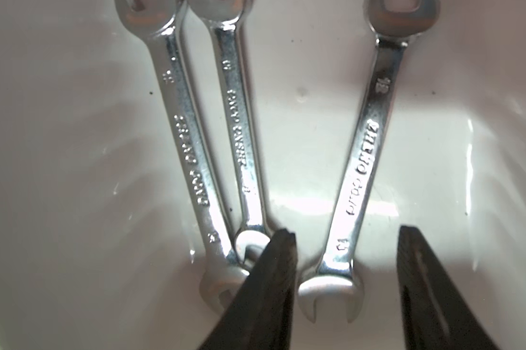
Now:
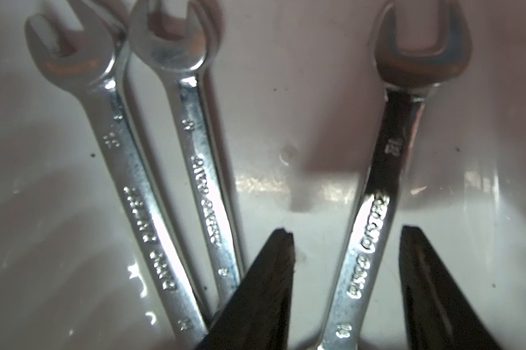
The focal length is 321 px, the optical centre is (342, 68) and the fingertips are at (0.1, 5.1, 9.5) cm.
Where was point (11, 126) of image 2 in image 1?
[95, 65]
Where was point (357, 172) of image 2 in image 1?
[354, 106]
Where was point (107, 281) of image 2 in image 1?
[156, 194]
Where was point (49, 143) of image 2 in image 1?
[121, 79]
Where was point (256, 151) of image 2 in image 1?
[276, 89]
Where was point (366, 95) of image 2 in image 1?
[362, 43]
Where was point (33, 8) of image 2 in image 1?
out of view
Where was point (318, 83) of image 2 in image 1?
[325, 34]
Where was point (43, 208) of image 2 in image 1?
[112, 129]
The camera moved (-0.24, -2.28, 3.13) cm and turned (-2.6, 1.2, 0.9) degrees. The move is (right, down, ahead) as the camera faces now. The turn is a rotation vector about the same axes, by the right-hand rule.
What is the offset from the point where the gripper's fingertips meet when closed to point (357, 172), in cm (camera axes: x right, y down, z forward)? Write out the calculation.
Match in image 1: (354, 106)
Lens distortion: small
Corrected for the turn = (354, 106) rotated by (2.6, -1.2, -0.9) degrees = (348, 91)
Shift in y = 91 − 172 = -81 px
Pixels from centre = 91 − 68 = 23 px
Depth = (focal length × move down − pixels from centre × move ahead) / shift = (321 × (-2.28) − 23 × 3.13) / (-81) = (-731.88 − 71.99) / (-81) = -803.87 / (-81) = 9.9 cm
Right of the camera ≈ 0.5 cm
Down from the camera ≈ 3.0 cm
From the fingertips = (right, down, depth) − fingertips = (0.5, 3.0, 9.9) − (0.1, 5.1, 9.5) = (0.4, -2.1, 0.4) cm
Between the fingers? maybe
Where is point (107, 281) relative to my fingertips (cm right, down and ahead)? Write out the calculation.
Match in image 1: (156, 194)
Lens distortion: small
Corrected for the turn = (156, 194) rotated by (2.6, -1.2, -0.9) degrees = (152, 182)
Shift in y = 182 − 281 = -99 px
Pixels from centre = 182 − 68 = 114 px
Depth = (focal length × move down − pixels from centre × move ahead) / shift = (321 × (-2.28) − 114 × 3.13) / (-99) = (-731.88 − 356.82) / (-99) = -1088.7 / (-99) = 11.0 cm
Right of the camera ≈ -8.1 cm
Down from the camera ≈ 6.9 cm
From the fingertips = (right, down, depth) − fingertips = (-8.1, 6.9, 11.0) − (0.1, 5.1, 9.5) = (-8.2, 1.8, 1.5) cm
Between the fingers? no
